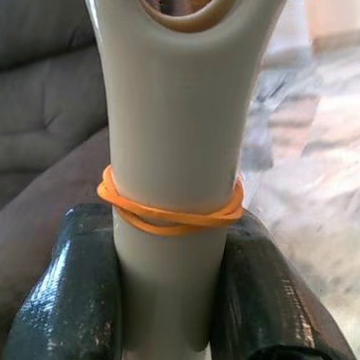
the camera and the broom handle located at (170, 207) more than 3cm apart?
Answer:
Yes.
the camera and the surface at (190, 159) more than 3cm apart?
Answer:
Yes.
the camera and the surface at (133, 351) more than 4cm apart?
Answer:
Yes.
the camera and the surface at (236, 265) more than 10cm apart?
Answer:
No.
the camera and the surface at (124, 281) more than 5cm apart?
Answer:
Yes.
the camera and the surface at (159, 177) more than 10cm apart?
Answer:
No.
